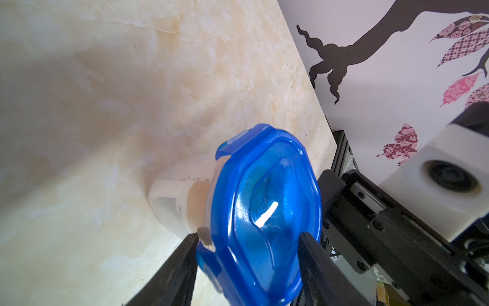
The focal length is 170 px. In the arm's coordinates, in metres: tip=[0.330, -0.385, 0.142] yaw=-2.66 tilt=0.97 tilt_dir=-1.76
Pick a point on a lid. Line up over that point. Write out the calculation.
Lid: pixel (264, 212)
Going straight down, the gripper lands at: (167, 218)
Offset right in the image ≈ 0.010 m
Offset up in the image ≈ 0.015 m
Image right, in the arm's axes = (cos(yaw), sin(yaw)) = (cos(-2.66), sin(-2.66)) = (-0.886, -0.463)
Image up, in the arm's axes = (-sin(yaw), cos(yaw)) = (0.463, -0.886)
Move = offset right × image right + offset up × image up = 0.010 × (-0.886, -0.463) + 0.015 × (0.463, -0.886) = (-0.002, -0.018) m
New position = tip + move = (0.330, -0.385) + (-0.002, -0.018) = (0.328, -0.403) m
Length of the move = √((-0.002)² + (-0.018)²) = 0.018 m
Lined up to begin with (within 0.02 m)? 0.018 < 0.02, so yes
